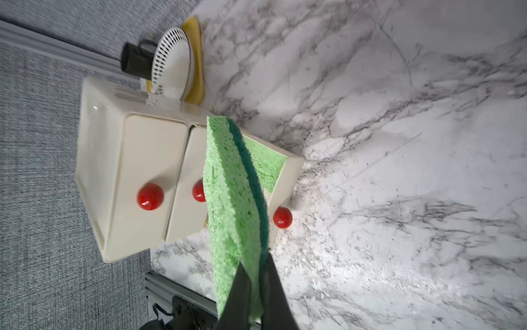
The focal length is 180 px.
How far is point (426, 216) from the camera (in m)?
0.211
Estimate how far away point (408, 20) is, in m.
0.223
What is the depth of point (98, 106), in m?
0.247
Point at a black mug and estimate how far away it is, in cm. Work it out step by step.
Pixel: (136, 57)
Edge pixels: (134, 75), (140, 41)
Apparent span = √((140 - 134)² + (75 - 41)²) = 35 px
Physical span ≈ 9.6 cm
Depth = focal length × physical span / apparent span = 180 × 9.6 / 35 = 49.4 cm
